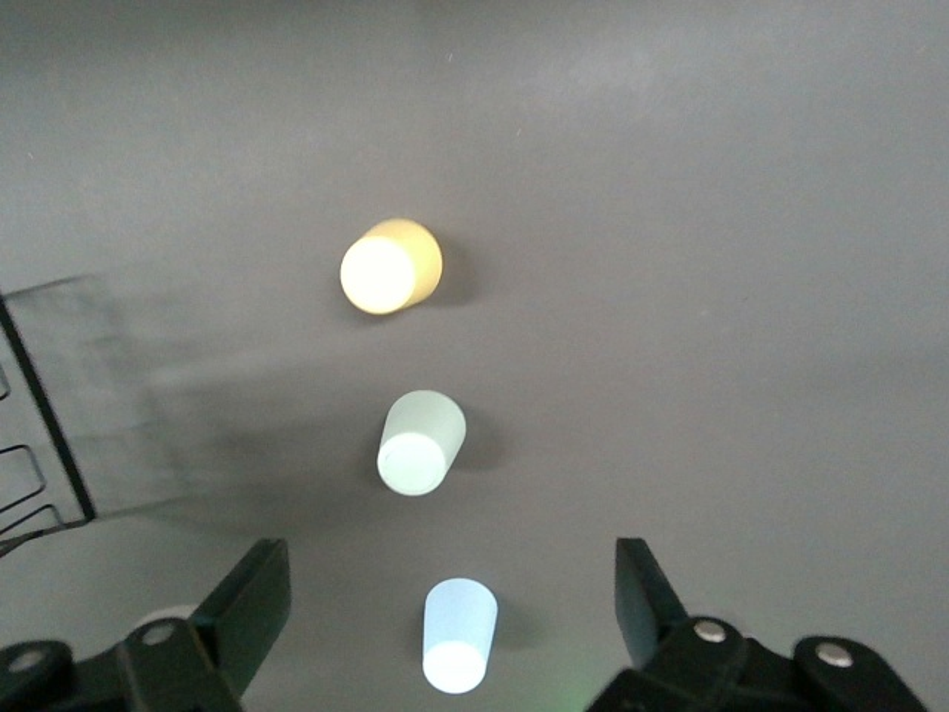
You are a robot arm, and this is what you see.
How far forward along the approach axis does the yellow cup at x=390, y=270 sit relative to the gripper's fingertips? 27.7 cm
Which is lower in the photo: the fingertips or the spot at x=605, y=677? the spot at x=605, y=677
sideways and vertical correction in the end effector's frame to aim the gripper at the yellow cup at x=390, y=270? 5.2 cm to the left, 9.4 cm up
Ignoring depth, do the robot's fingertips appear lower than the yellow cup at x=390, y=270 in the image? yes
